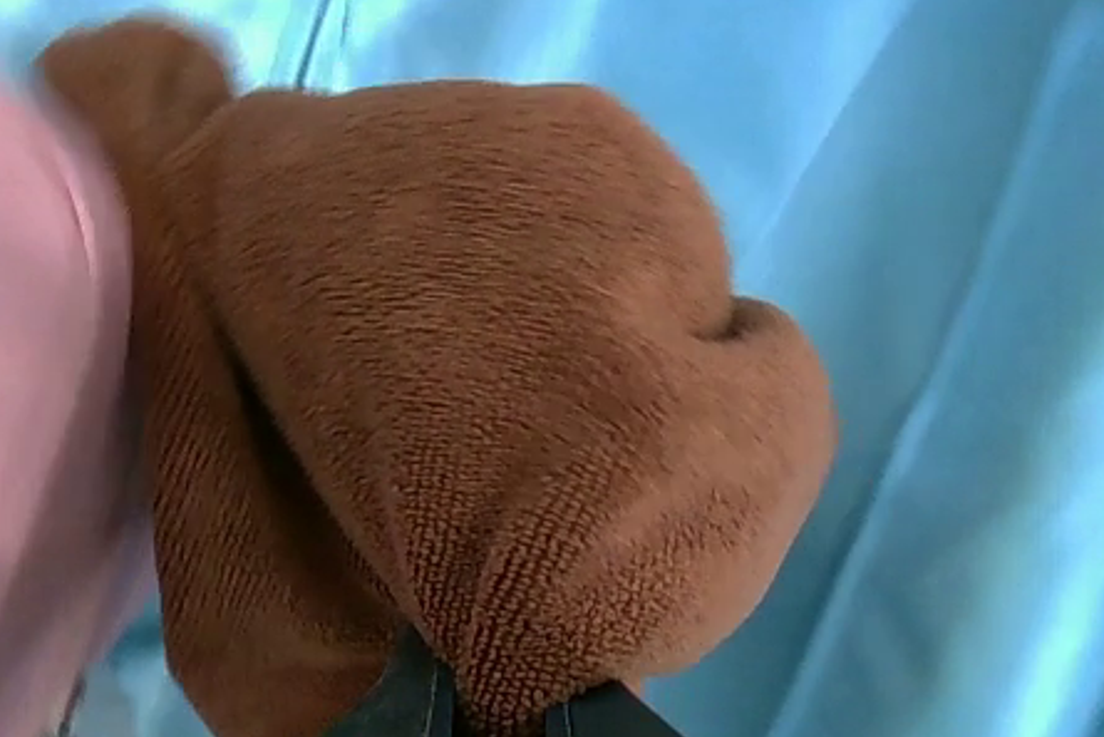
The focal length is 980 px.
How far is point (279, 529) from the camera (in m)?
0.13
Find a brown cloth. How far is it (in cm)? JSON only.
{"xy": [477, 415], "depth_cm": 10.9}
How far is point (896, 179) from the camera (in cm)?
31.8
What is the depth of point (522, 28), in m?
0.28
